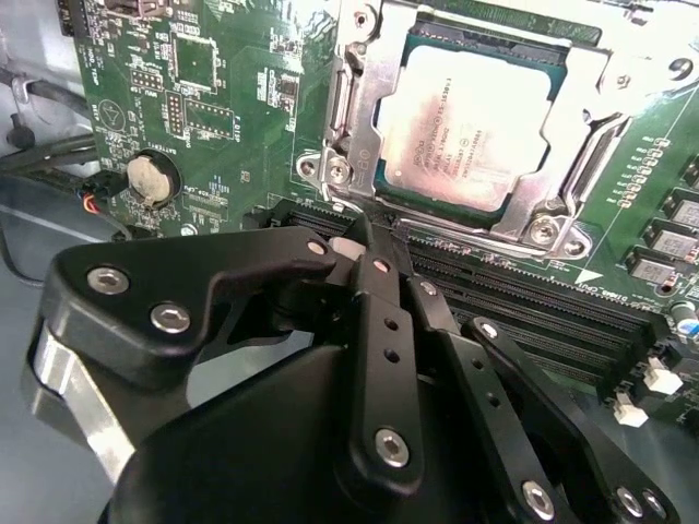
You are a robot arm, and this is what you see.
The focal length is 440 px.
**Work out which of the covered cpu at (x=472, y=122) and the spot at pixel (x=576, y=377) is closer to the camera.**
the covered cpu at (x=472, y=122)

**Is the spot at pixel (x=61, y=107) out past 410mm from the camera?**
no

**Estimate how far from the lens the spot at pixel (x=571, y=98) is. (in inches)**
roughly 4.4in

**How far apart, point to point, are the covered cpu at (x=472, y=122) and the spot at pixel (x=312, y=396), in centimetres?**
roughly 8.9cm

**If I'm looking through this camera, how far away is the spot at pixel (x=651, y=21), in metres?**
roughly 0.103m

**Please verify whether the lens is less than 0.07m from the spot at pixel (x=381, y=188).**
no

